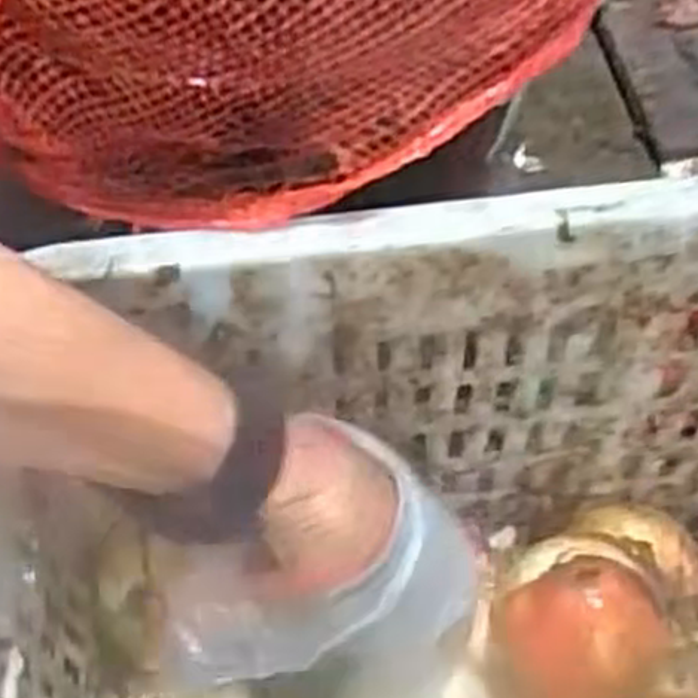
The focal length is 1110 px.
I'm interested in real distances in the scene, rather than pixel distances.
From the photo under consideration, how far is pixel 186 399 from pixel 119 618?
0.199m

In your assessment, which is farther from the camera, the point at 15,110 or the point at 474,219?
the point at 474,219

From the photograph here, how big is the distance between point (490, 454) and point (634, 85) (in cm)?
47.9

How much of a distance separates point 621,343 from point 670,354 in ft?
0.084

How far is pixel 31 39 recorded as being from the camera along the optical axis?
35.9 cm

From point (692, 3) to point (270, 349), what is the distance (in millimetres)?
598

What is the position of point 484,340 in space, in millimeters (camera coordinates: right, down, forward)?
(53, -2, 459)

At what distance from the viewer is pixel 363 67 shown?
1.224ft

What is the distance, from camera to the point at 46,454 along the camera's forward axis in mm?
341

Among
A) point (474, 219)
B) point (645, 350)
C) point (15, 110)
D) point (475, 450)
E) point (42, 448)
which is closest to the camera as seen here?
point (42, 448)

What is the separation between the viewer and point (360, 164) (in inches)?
15.81

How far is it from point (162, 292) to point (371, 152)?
0.295 ft

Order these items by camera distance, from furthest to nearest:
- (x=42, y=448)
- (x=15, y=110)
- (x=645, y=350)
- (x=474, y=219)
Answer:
(x=645, y=350) > (x=474, y=219) > (x=15, y=110) > (x=42, y=448)

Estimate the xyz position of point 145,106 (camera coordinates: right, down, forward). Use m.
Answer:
(-0.067, -0.077, 0.373)

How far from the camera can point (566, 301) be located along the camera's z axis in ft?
1.462

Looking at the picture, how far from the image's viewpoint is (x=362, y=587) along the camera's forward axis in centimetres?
40.0

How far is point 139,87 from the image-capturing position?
368 mm

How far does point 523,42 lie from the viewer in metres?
0.406

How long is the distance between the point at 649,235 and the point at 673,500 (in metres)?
0.199

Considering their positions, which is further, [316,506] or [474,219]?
[474,219]

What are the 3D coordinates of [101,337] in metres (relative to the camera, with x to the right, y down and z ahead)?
(-0.073, -0.003, 0.326)

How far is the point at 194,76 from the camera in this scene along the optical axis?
0.364 metres

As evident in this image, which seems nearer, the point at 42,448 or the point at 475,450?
the point at 42,448
